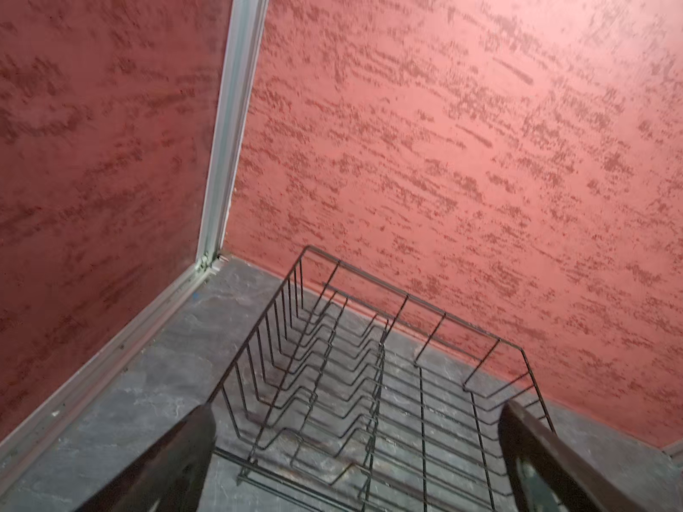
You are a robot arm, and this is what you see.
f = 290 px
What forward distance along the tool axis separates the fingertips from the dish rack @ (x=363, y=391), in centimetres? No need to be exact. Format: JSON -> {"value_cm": 27}
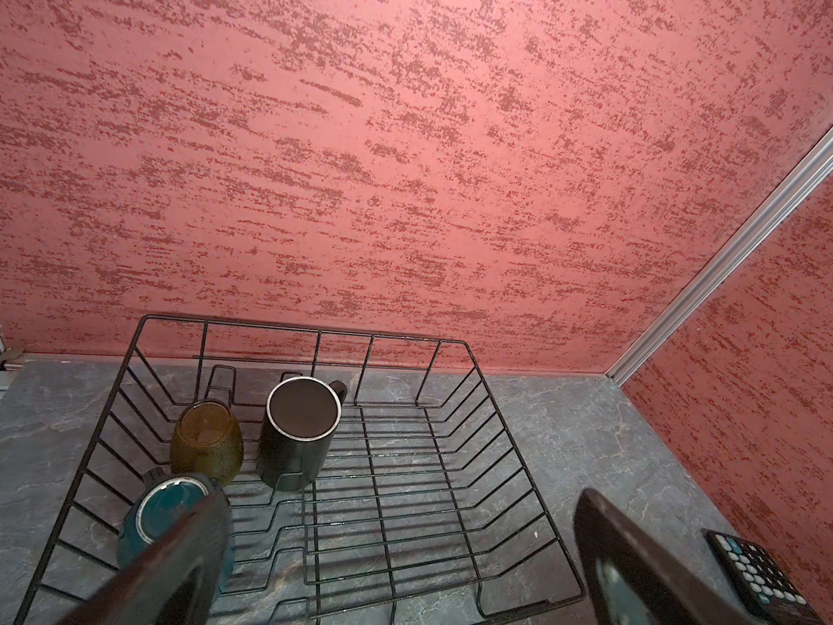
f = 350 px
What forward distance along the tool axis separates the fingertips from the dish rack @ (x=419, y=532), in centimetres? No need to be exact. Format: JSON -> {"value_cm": 22}
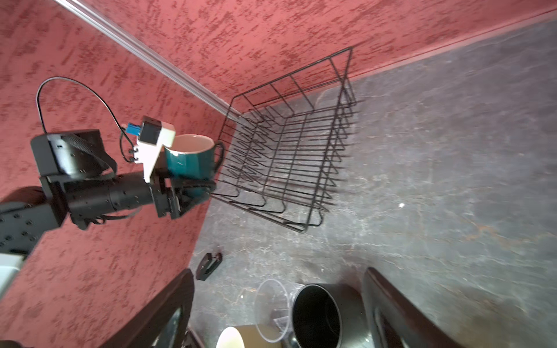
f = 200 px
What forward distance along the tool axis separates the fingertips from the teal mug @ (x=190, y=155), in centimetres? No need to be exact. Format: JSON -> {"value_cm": 23}
